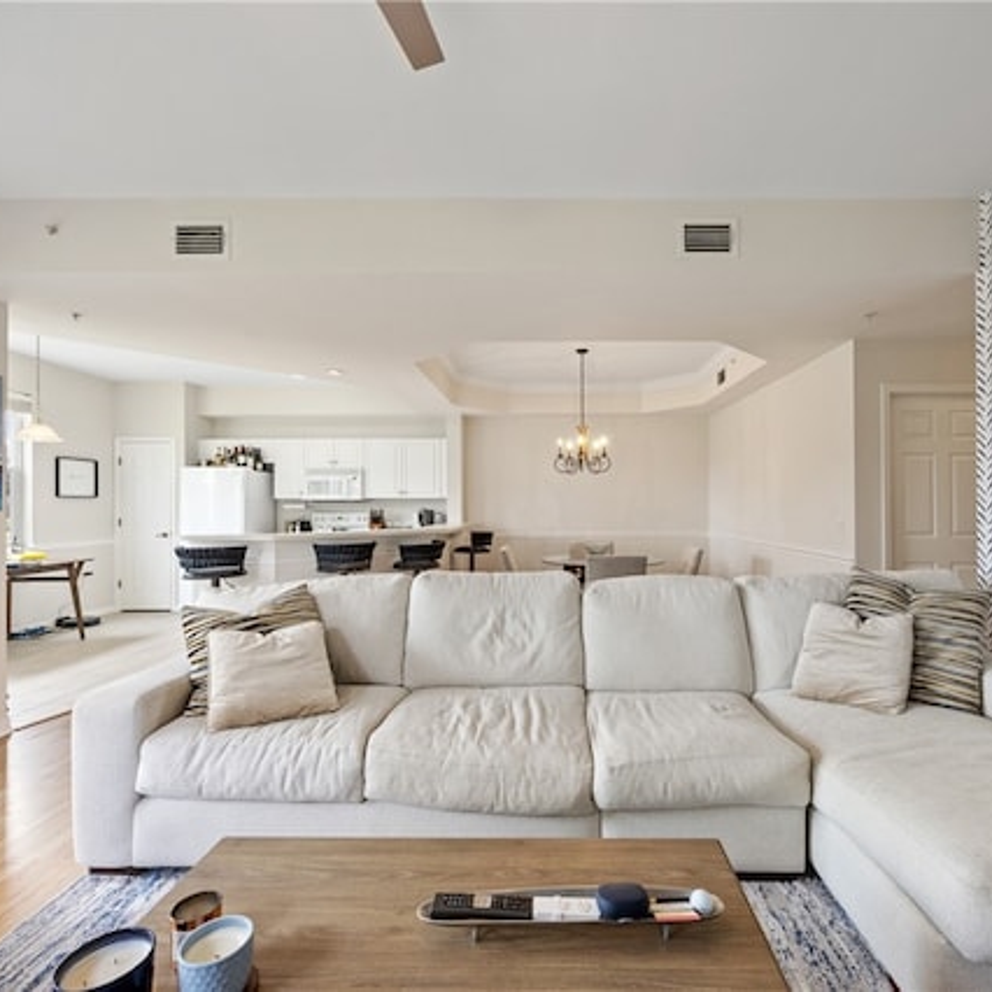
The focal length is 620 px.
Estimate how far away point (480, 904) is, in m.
1.185
